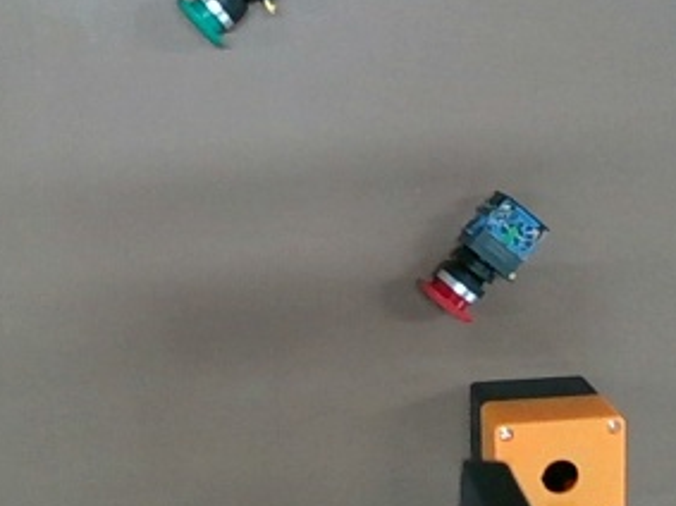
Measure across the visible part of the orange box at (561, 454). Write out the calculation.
Physical span ≈ 8.7 cm
Opposite edges: (474, 454), (624, 454)
Span in the image = 624 - 474 = 150 px
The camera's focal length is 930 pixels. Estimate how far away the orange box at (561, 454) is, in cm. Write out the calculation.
Distance = focal length × physical span / span in the image = 930 × 8.7 / 150 = 53.9 cm
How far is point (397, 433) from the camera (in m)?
0.603
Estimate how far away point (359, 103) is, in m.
0.570
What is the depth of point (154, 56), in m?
0.565
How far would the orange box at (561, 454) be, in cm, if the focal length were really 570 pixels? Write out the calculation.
Distance = focal length × physical span / span in the image = 570 × 8.7 / 150 = 33.1 cm
